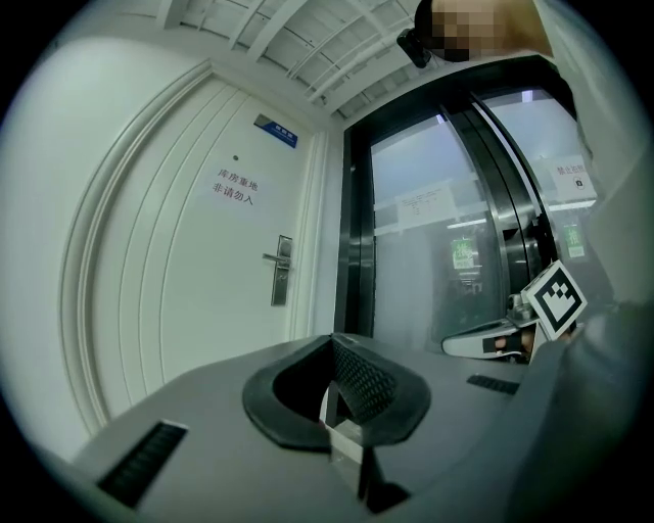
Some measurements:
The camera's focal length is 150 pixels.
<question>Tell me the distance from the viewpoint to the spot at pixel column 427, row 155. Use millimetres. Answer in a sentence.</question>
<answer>Relative to the camera, the spot at pixel column 427, row 155 sits at a depth of 769 millimetres.</answer>
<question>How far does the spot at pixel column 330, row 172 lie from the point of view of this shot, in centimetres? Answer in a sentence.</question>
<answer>The z-distance from the camera to the spot at pixel column 330, row 172 is 100.3 centimetres.</answer>
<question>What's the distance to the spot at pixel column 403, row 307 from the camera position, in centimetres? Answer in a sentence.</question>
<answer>The spot at pixel column 403, row 307 lies at roughly 75.6 centimetres from the camera.</answer>
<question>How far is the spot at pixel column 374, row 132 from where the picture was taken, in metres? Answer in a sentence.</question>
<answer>In camera coordinates, the spot at pixel column 374, row 132 has a depth of 1.122 metres.</answer>
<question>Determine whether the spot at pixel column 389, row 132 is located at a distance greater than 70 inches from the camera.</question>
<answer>No</answer>
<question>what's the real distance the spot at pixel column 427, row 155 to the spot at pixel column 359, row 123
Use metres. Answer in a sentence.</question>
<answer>The distance separating the spot at pixel column 427, row 155 and the spot at pixel column 359, row 123 is roughly 0.790 metres.</answer>
